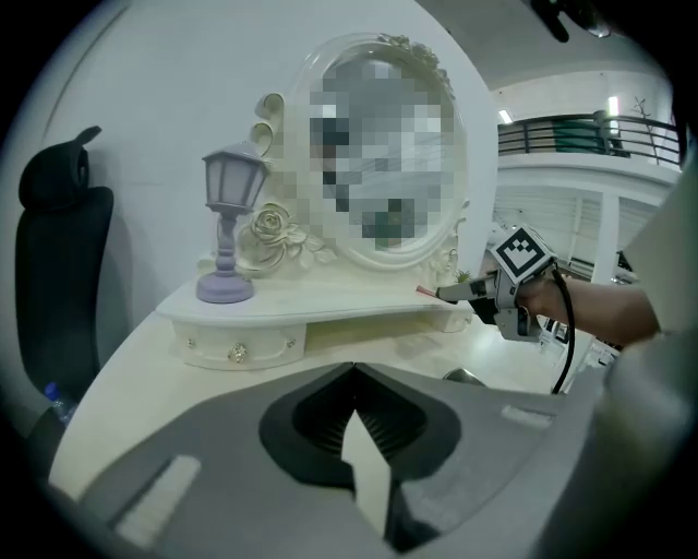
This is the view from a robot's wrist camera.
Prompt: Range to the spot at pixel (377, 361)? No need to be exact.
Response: Approximately 26cm.

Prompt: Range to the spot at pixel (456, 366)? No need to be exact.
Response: Approximately 27cm.

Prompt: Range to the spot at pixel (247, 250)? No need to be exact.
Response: Approximately 24cm.

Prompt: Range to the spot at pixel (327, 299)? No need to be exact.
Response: Approximately 25cm.

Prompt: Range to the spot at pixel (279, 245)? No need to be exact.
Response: Approximately 26cm.

